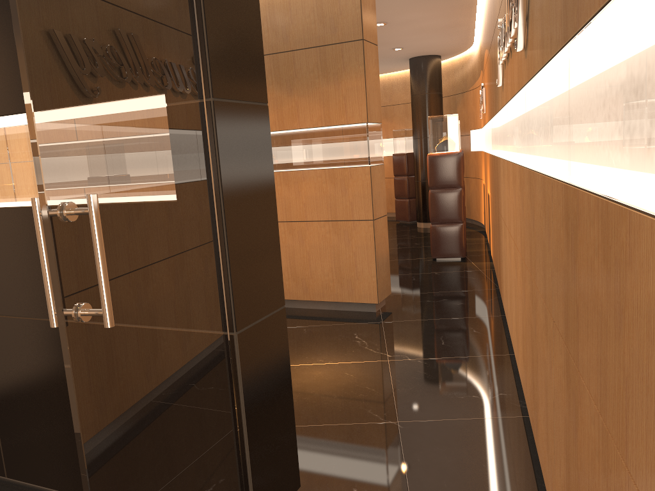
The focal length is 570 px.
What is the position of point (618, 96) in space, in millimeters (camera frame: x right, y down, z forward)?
(572, -293, 1116)

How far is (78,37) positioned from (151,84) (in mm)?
326

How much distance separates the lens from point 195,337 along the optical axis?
1.91m

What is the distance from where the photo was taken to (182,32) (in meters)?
1.89

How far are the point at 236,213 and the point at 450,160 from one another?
5.97 meters

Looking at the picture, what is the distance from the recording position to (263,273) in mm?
2359

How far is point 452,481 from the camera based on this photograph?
272 cm

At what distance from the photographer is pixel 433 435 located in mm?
3167

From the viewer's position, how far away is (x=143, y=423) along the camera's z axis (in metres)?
1.60

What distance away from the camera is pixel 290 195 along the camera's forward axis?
5766mm

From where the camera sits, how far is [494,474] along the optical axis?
2.75 metres

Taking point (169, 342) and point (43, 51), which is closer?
point (43, 51)

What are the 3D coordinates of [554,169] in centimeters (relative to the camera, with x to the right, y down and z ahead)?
(78, -26, 194)

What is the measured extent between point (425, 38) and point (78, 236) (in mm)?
8715

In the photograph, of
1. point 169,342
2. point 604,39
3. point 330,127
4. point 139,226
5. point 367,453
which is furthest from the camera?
point 330,127

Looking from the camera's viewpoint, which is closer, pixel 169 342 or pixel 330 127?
pixel 169 342

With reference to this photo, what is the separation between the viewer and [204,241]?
2.00m

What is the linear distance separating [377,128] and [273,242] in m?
3.38

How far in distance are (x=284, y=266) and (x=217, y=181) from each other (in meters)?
3.88

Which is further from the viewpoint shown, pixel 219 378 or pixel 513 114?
pixel 513 114

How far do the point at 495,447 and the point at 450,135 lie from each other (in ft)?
17.7

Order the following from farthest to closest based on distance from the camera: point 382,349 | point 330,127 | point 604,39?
1. point 330,127
2. point 382,349
3. point 604,39

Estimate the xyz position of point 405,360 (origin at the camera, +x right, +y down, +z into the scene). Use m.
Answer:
(0.59, 0.87, 4.32)
